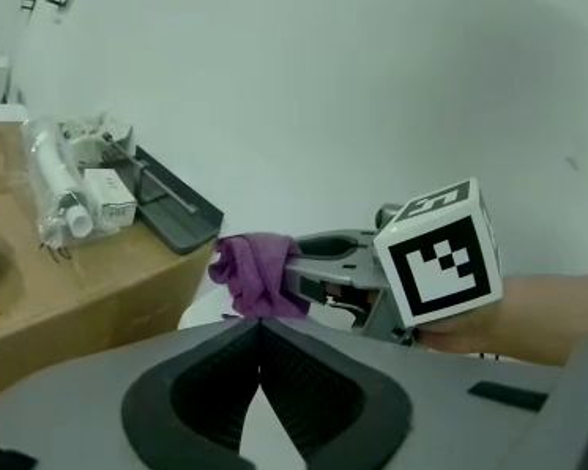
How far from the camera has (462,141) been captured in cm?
26.1

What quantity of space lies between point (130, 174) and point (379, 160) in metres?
0.451

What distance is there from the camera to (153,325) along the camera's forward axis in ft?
1.322

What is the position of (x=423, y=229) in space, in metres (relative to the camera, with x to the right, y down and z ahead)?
(0.076, -0.002, 0.134)

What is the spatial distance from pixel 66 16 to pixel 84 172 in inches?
41.89

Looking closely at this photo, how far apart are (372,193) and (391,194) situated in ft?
0.082

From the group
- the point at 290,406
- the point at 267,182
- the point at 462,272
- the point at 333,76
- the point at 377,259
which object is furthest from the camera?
the point at 267,182

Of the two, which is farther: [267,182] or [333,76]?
[267,182]

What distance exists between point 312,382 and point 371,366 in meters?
0.021

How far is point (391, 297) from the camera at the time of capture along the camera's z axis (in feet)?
0.519

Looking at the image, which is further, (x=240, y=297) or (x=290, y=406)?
(x=240, y=297)

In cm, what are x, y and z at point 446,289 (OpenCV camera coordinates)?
(9.5, 3.5, 13.9)

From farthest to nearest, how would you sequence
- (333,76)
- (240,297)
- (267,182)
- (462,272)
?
(267,182)
(333,76)
(240,297)
(462,272)

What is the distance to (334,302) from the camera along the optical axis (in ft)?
0.647

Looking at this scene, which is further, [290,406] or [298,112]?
[298,112]

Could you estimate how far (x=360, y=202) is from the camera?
326 millimetres

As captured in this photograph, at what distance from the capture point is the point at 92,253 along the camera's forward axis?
0.261 m

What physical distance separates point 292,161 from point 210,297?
8.82 inches

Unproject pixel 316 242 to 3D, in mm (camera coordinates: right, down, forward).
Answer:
(23, 8, 252)

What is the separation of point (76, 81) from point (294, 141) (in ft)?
2.877

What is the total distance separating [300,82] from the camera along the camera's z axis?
0.307m

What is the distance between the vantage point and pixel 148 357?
6.8 centimetres

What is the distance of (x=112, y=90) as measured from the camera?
1.488ft
